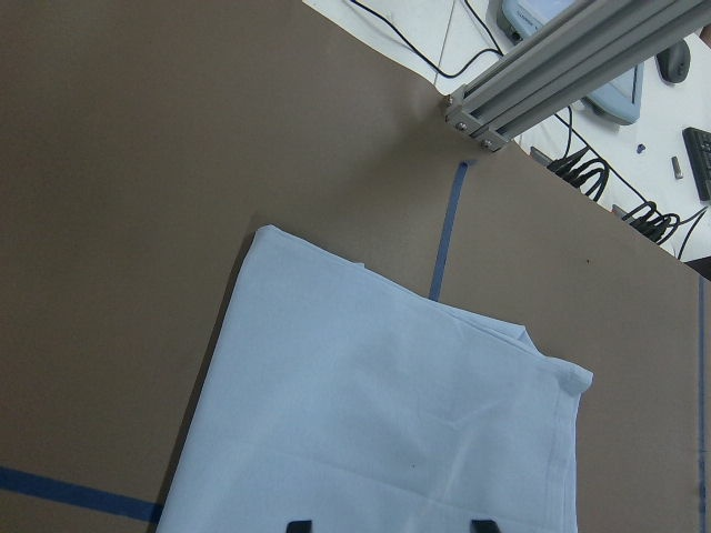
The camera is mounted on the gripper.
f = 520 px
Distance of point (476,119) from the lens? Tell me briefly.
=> In camera coordinates, point (476,119) has a depth of 477 millimeters.
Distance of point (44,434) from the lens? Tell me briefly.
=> In camera coordinates, point (44,434) has a depth of 280 millimeters.
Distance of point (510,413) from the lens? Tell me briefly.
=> In camera coordinates, point (510,413) has a depth of 451 millimeters.
